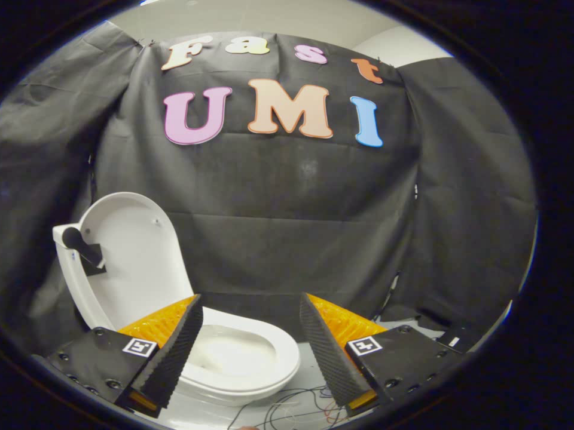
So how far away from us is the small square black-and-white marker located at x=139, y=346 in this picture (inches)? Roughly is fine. I'd say 2 in.
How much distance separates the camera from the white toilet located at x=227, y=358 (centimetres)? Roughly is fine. Its depth is about 40 cm.
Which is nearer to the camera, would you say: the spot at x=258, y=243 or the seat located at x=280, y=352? The closer one is the seat located at x=280, y=352.
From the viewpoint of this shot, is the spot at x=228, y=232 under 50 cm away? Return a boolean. false
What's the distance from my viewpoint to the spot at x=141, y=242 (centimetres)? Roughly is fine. That's 42 cm.
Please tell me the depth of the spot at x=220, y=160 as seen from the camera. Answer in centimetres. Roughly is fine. That's 70 cm.
